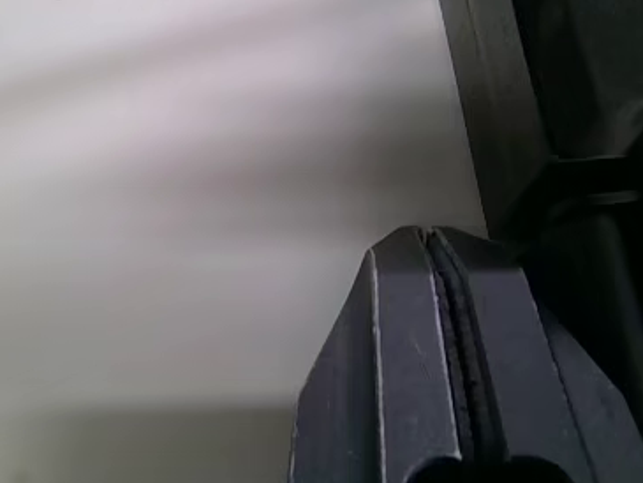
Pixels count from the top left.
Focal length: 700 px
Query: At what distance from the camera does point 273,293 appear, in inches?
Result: 4.0 in
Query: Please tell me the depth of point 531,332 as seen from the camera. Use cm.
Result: 6.8 cm
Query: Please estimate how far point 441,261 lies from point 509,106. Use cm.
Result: 2.4 cm
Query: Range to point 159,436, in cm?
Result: 9.4 cm
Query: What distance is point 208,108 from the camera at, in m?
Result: 0.113 m
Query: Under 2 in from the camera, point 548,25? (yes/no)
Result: no
